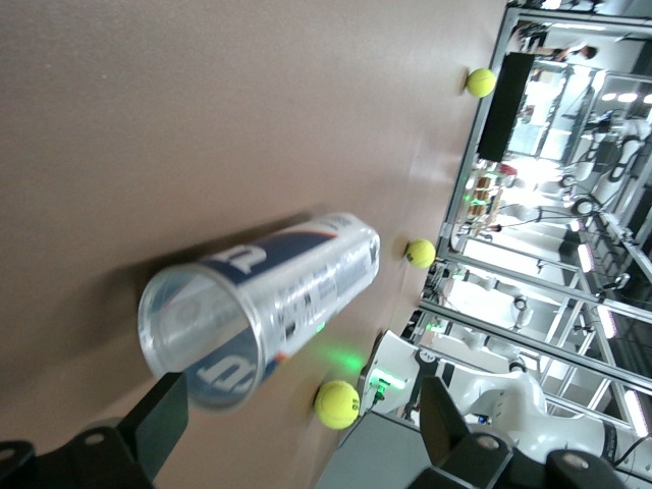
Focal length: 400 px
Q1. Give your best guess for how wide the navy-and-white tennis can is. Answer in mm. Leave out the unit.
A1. 73

